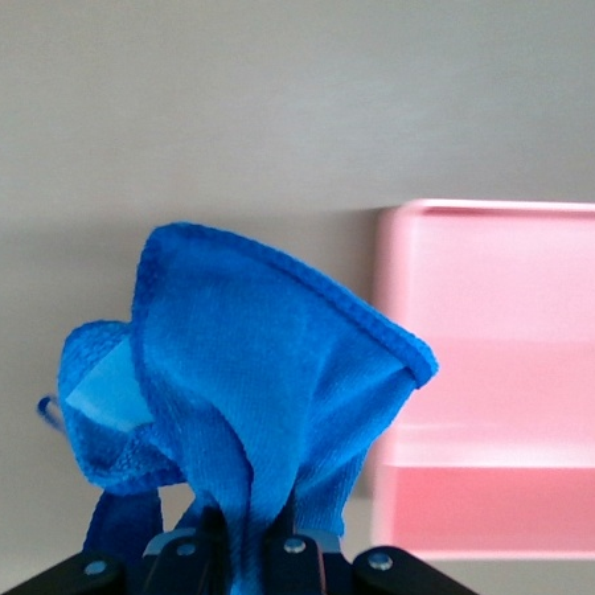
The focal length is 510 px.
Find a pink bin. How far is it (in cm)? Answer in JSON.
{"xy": [552, 442], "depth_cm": 43.7}
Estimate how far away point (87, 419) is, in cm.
15.9
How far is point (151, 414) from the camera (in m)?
0.156
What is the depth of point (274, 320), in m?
0.145
